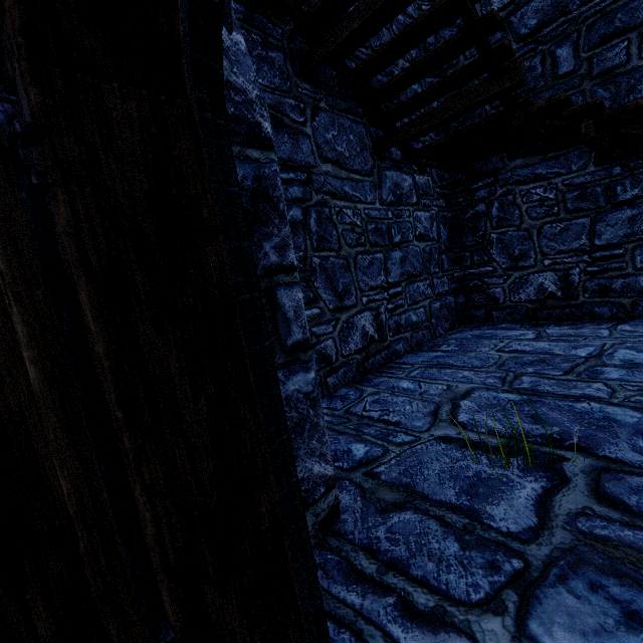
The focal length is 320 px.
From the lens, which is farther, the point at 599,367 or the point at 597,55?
the point at 597,55

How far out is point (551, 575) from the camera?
1483 mm

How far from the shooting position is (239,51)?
5.35 feet

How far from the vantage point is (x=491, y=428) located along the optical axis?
2779 millimetres

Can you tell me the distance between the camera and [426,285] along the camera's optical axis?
6.00 meters

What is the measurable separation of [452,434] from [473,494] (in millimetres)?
765

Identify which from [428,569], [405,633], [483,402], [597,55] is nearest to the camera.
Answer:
[405,633]

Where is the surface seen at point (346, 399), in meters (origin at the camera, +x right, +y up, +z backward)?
(0.31, -0.97, -4.00)

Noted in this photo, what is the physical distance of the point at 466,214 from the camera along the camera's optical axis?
659 centimetres

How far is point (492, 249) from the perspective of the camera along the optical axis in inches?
253

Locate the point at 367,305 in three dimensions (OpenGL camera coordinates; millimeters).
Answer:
(683, 233, -4801)

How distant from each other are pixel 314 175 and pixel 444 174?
12.0 ft

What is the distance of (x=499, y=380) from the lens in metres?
3.76

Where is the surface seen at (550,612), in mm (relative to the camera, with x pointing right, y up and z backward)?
(950, -1209, -1337)

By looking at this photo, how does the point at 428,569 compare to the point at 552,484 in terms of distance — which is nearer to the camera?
the point at 428,569

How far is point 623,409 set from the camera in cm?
271

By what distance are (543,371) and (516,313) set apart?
295 centimetres

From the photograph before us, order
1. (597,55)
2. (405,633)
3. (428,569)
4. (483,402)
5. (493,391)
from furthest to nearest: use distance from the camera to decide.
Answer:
(597,55) → (493,391) → (483,402) → (428,569) → (405,633)

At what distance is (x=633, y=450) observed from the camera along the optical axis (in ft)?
7.22

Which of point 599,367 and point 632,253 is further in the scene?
point 632,253

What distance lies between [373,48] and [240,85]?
4.79 meters

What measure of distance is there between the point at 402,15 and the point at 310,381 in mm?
7008

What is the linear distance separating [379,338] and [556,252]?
12.0ft
